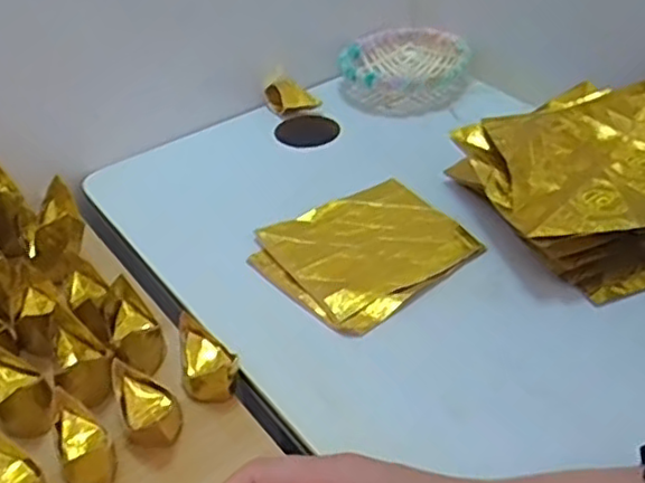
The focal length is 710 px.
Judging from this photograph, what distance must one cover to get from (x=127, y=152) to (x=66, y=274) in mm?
553

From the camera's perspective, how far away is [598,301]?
1.530ft

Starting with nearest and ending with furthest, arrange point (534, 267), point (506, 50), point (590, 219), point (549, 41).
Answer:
point (590, 219), point (534, 267), point (549, 41), point (506, 50)

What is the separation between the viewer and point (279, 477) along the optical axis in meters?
0.304

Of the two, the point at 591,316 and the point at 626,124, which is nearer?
the point at 591,316

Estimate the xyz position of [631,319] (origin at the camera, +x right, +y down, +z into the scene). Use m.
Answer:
(0.196, 0.049, 0.460)

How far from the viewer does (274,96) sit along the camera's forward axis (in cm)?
67.9

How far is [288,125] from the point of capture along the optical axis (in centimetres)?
65.7

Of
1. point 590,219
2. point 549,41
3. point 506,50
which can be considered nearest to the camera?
point 590,219

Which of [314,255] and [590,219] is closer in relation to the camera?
[590,219]

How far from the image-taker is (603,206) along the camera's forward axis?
0.469m

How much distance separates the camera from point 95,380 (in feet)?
1.374

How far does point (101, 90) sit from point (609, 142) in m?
0.685

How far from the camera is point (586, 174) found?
504mm

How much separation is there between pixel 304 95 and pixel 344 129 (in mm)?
52

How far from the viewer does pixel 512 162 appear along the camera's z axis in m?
0.510

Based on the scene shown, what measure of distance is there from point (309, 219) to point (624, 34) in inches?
10.03

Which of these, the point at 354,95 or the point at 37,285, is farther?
the point at 354,95

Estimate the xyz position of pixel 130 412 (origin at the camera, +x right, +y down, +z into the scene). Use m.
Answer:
(-0.109, 0.097, 0.401)

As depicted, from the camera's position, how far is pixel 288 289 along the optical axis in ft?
1.598

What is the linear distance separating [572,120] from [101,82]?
65.0cm

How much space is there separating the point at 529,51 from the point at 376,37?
168mm

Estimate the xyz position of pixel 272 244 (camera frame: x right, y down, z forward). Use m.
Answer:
(-0.037, 0.002, 0.522)
